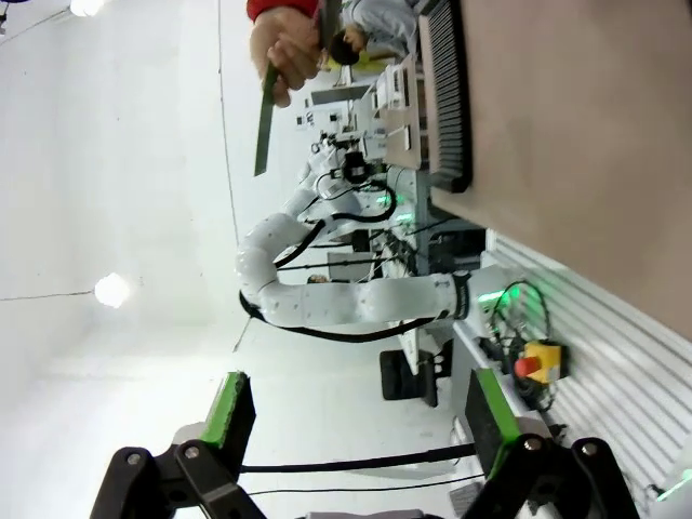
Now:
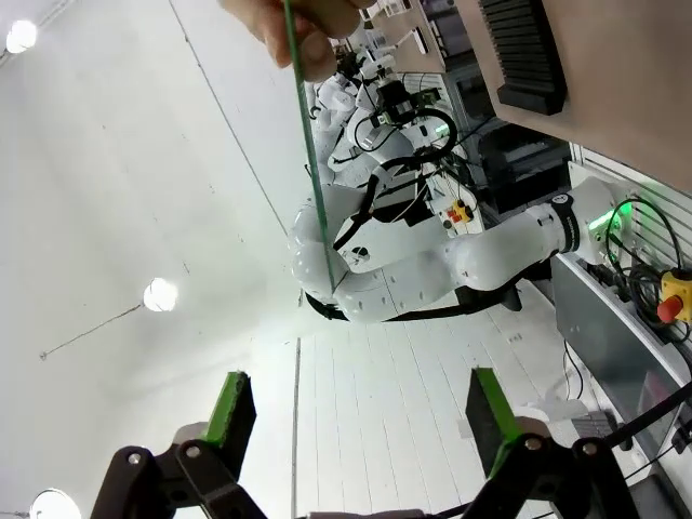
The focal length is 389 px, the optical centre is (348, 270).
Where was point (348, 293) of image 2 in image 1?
[271, 294]
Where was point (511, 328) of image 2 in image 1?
[426, 425]
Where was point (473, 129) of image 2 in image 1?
[429, 225]
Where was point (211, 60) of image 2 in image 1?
[233, 98]
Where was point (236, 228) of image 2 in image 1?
[200, 261]
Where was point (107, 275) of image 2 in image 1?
[68, 257]
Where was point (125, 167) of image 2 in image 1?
[123, 165]
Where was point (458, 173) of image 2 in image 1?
[407, 261]
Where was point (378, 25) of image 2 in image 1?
[384, 117]
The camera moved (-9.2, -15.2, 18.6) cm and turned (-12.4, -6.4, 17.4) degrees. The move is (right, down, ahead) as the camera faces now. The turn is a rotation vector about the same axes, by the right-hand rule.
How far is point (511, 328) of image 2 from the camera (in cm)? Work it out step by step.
Same point in image 1: (426, 425)
Lens distortion: too large to triangulate
Estimated depth ≈ 332.1 cm
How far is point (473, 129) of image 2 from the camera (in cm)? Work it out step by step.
Same point in image 1: (429, 225)
Lens distortion: too large to triangulate
Estimated depth ≈ 169.2 cm
